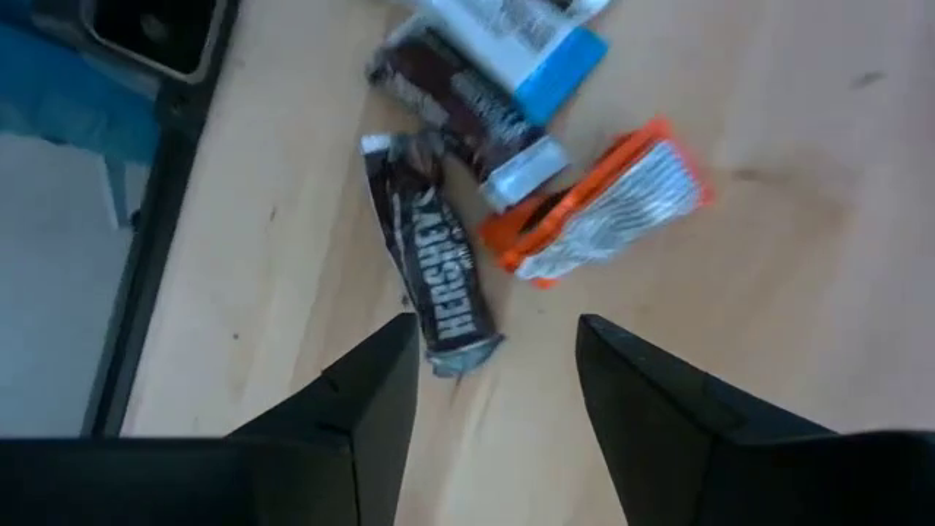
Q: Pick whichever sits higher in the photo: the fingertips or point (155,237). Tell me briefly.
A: In the photo, point (155,237) appears higher than the fingertips.
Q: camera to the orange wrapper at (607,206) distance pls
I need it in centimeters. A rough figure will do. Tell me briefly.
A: Close to 13 cm.
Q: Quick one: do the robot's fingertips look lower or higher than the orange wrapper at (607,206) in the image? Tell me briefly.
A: The robot's fingertips are lower in the image.
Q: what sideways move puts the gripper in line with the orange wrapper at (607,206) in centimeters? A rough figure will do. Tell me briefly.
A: About 3 cm right.
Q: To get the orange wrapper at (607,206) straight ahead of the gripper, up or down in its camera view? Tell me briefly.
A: Up, in its own frame.
